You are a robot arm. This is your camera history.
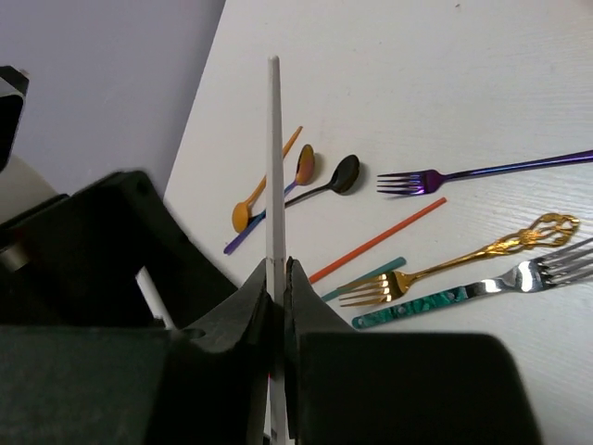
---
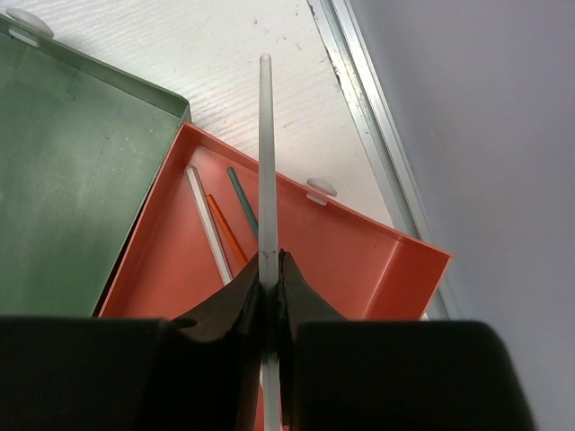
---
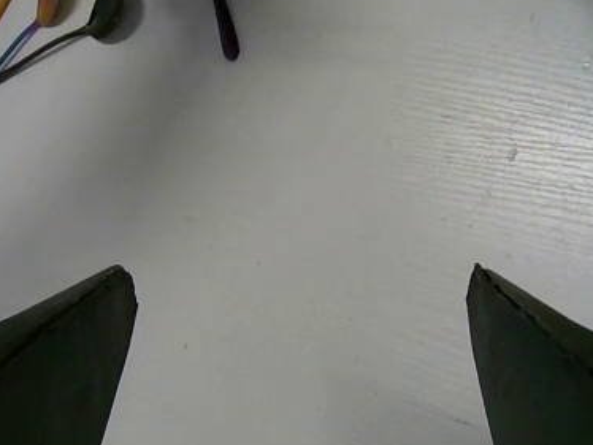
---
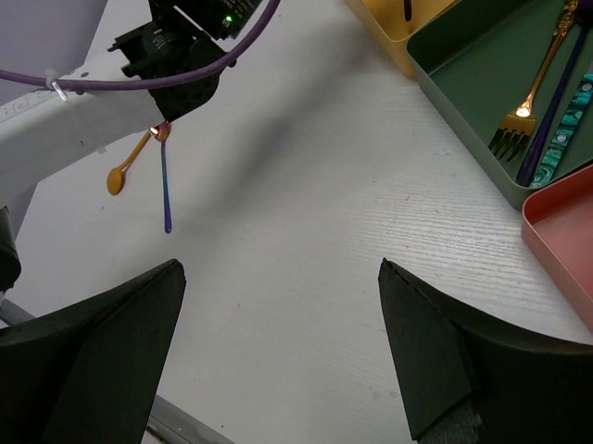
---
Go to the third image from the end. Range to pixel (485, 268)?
29.7cm
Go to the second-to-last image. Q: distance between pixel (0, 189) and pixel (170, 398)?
23.1cm
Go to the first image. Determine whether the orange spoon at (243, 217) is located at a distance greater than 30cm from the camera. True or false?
true
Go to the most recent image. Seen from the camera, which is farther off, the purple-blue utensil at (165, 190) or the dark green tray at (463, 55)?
the purple-blue utensil
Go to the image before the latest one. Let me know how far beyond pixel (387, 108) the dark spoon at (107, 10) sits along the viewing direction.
9.8cm
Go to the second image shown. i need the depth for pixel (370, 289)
28.3cm
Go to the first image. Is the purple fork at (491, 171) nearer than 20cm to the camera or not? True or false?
false
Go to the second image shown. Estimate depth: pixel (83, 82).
22.4cm
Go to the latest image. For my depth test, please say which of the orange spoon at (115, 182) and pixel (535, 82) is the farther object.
the orange spoon at (115, 182)
